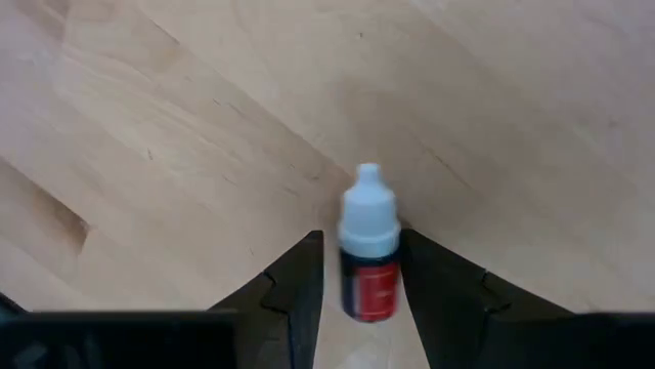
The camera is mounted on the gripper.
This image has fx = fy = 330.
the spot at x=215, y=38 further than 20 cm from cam No
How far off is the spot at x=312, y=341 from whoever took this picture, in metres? The spot at x=312, y=341 sits about 0.082 m away.
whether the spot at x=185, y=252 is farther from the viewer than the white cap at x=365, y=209 Yes
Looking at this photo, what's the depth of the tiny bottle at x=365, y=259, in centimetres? It's about 9.3 cm away.
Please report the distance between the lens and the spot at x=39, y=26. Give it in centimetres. The depth is 10.7 cm.
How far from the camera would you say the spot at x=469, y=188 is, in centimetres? The spot at x=469, y=188 sits about 9.0 cm away.
